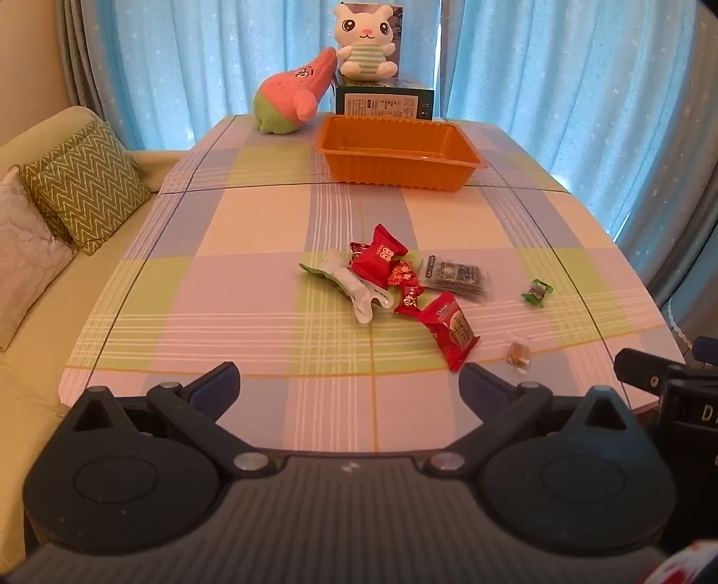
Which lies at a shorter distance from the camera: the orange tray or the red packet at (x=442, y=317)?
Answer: The red packet is nearer.
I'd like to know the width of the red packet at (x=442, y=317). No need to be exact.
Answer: Around 35 millimetres across.
